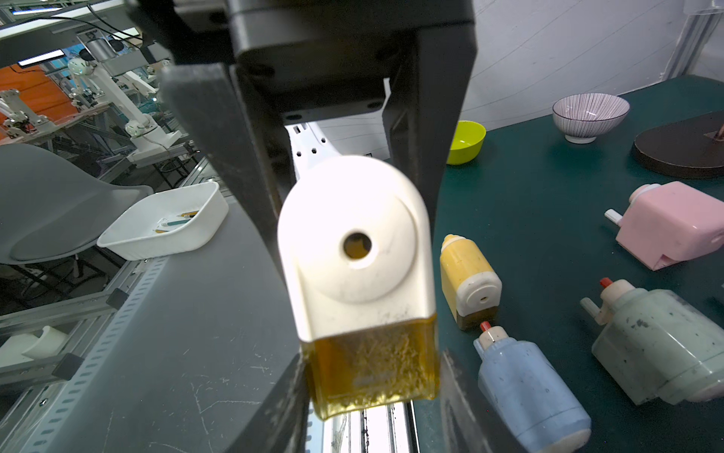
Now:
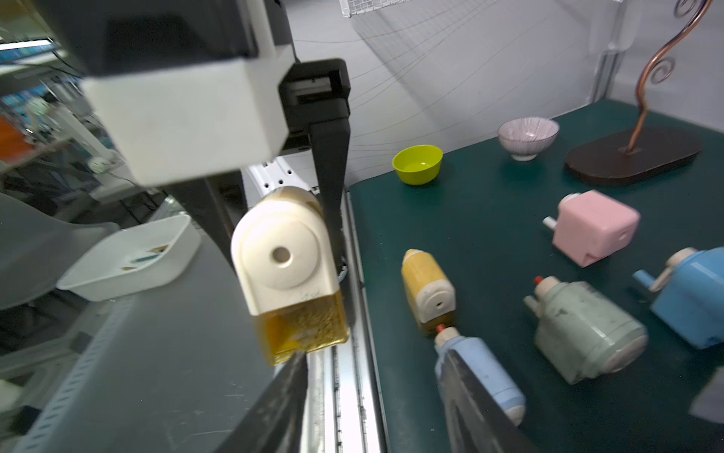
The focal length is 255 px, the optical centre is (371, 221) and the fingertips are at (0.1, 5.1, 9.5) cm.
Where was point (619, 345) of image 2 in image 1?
[722, 375]
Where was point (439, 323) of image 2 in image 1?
[481, 319]
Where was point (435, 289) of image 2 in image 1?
[482, 282]
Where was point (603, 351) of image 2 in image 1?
[698, 378]
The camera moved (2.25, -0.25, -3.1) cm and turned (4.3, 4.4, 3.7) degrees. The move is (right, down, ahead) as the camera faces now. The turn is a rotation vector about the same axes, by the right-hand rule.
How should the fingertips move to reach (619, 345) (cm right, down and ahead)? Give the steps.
Match in image 1: (722, 375)
Lens distortion: small
With the camera's turn undone = (722, 375) rotated by (-4.3, -4.4, -3.7) degrees = (693, 364)
Shift in x = 693 − 619 = 74 px
Pixels from centre = 693 − 371 = 322 px
Depth = (focal length × move right − pixels from centre × move ahead) ÷ shift = (255 × 2.25 − 322 × (-3.1)) ÷ 74 = (573.75 − (-998.2)) ÷ 74 = 1571.95 ÷ 74 = 21.2 cm
Right of the camera ≈ 20.7 cm
Down from the camera ≈ 9.8 cm
Offset = (right, down, depth) − fingertips = (20.7, 9.8, 21.2) − (0.1, 5.1, 9.5) = (20.6, 4.7, 11.7) cm
Between the fingers? no
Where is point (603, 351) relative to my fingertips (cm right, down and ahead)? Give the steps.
Match in image 1: (698, 378)
Lens distortion: small
With the camera's turn undone = (698, 378) rotated by (-4.3, -4.4, -3.7) degrees = (673, 369)
Shift in x = 673 − 603 = 70 px
Pixels from centre = 673 − 371 = 302 px
Depth = (focal length × move right − pixels from centre × move ahead) ÷ shift = (255 × 2.25 − 302 × (-3.1)) ÷ 70 = (573.75 − (-936.2)) ÷ 70 = 1509.95 ÷ 70 = 21.6 cm
Right of the camera ≈ 19.6 cm
Down from the camera ≈ 10.4 cm
Offset = (right, down, depth) − fingertips = (19.6, 10.4, 21.6) − (0.1, 5.1, 9.5) = (19.5, 5.3, 12.1) cm
Between the fingers? no
